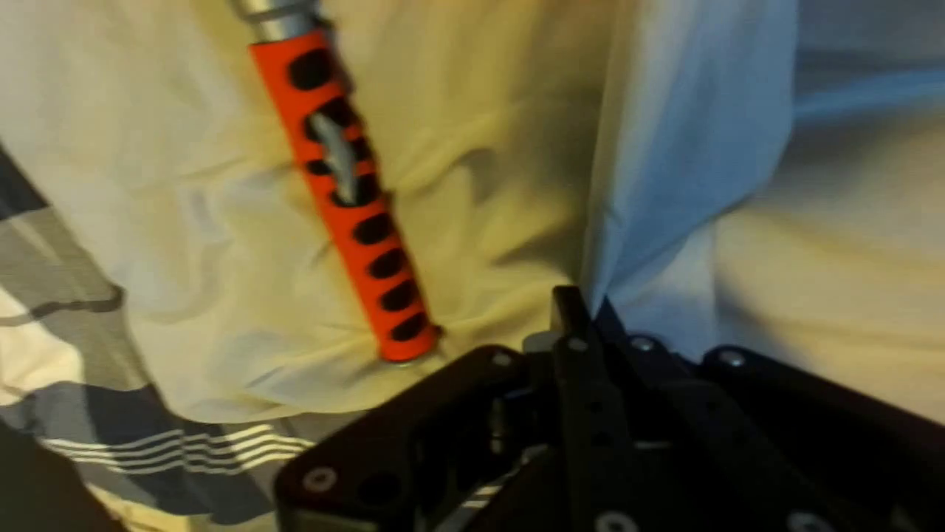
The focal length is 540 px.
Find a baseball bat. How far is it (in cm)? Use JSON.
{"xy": [354, 222], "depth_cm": 26.5}
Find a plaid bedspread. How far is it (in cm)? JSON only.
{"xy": [111, 413], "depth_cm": 47.2}
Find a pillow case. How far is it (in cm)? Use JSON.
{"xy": [473, 222], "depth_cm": 26.5}
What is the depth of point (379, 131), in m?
0.26
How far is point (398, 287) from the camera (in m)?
0.29
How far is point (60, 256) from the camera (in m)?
0.40
